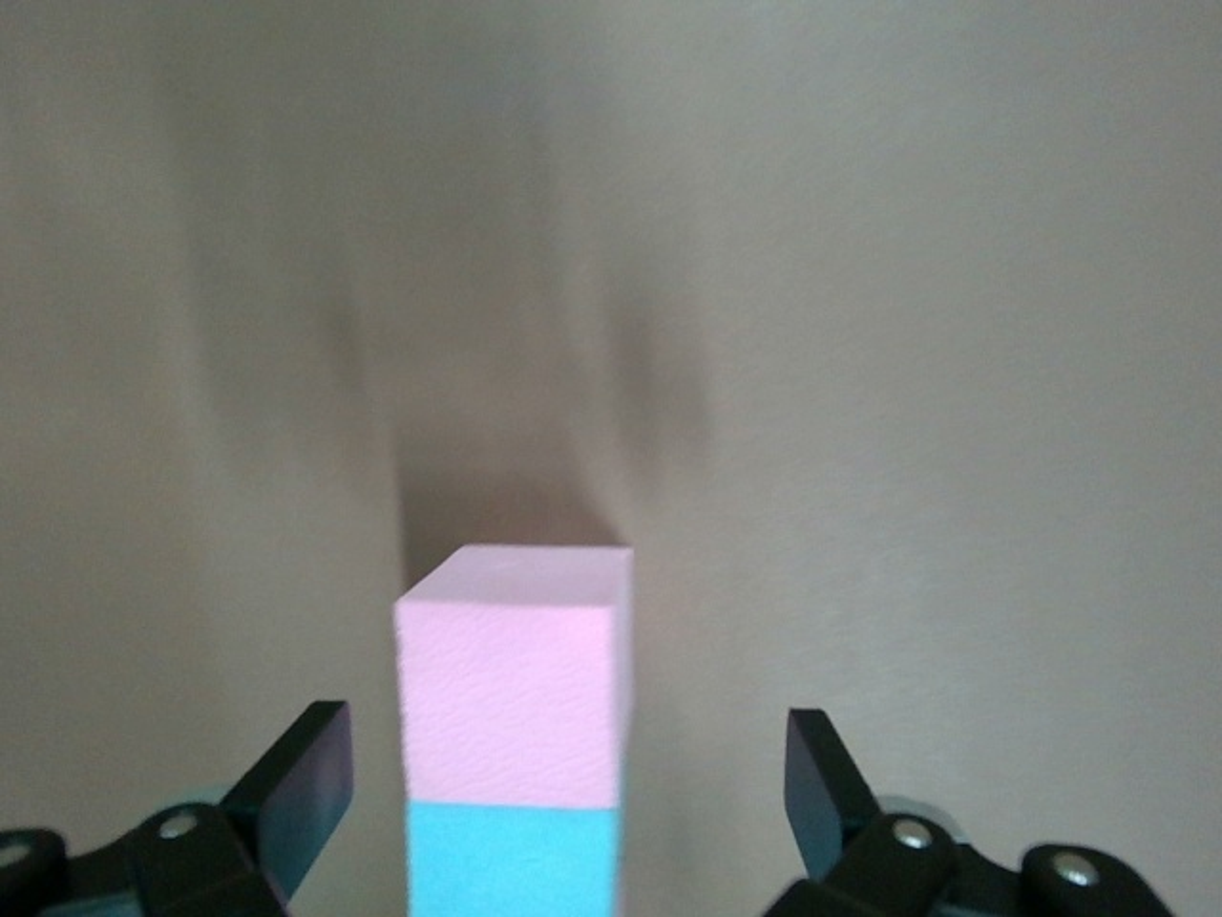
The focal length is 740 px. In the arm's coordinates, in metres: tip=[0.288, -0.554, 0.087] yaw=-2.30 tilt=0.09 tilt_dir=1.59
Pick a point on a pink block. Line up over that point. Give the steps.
Pink block: pixel (516, 639)
Going straight down, the gripper lands at: (587, 678)
Error right in the image ≈ -0.018 m
Error up in the image ≈ 0.012 m
Image right, in the arm's axes = (cos(yaw), sin(yaw)) = (cos(-2.30), sin(-2.30)) = (-0.666, -0.746)
Image up, in the arm's axes = (-sin(yaw), cos(yaw)) = (0.746, -0.666)
Move = error right × image right + error up × image up = -0.018 × (-0.666, -0.746) + 0.012 × (0.746, -0.666) = (0.021, 0.005) m
New position = tip + move = (0.288, -0.554) + (0.021, 0.005) = (0.309, -0.549) m
Length of the move = √(0.021² + 0.005²) = 0.022 m
Lined up before the move (within 0.02 m)? 0.022 ≥ 0.02, so no
